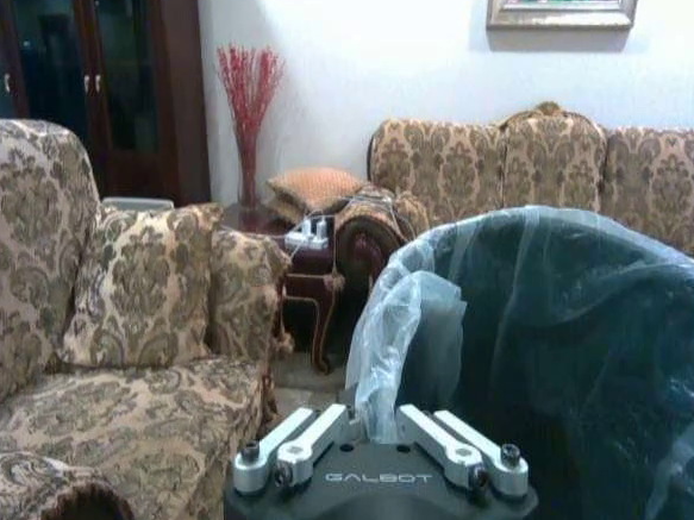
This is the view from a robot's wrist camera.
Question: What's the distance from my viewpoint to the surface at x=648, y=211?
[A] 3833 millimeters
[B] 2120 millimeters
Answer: B

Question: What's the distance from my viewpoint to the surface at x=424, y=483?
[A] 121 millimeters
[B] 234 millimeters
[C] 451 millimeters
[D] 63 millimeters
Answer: A

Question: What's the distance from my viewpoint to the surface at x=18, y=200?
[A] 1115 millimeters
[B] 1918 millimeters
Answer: A

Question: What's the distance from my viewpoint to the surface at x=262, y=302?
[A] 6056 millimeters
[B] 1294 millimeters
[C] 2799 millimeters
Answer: B

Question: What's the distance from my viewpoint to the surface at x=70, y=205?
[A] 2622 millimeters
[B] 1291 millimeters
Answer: B

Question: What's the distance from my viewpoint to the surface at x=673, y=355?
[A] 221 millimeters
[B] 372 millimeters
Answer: A

